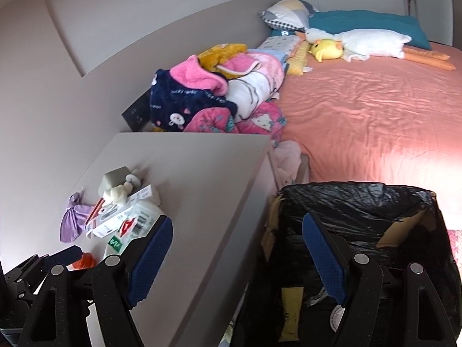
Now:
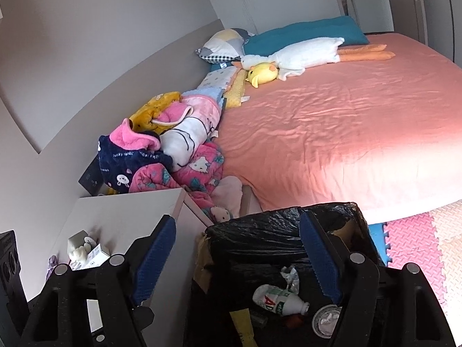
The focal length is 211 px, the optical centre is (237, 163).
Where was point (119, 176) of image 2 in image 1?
[173, 115]
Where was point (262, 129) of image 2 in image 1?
[326, 102]
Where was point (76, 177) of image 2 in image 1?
[119, 110]
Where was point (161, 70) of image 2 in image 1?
[225, 22]
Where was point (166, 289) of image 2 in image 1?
[234, 253]
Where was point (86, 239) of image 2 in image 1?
[129, 177]
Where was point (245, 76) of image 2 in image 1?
[308, 48]
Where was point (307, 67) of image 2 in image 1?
[371, 55]
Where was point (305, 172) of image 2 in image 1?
[366, 155]
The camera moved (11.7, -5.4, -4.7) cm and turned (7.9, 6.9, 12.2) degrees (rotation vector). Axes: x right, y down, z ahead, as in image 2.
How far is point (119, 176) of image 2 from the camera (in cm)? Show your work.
Same point in image 1: (173, 115)
Lens distortion: too large to triangulate
Depth by eye: about 62.4 cm
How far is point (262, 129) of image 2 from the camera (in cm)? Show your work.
Same point in image 1: (326, 102)
Lens distortion: too large to triangulate
Depth by eye: about 95.5 cm
